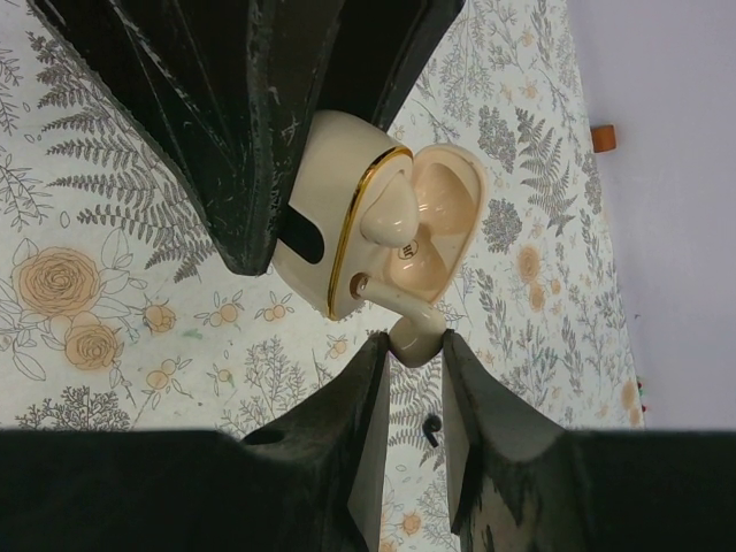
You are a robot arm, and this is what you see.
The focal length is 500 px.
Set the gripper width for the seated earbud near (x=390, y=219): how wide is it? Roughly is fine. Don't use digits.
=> Twelve millimetres.
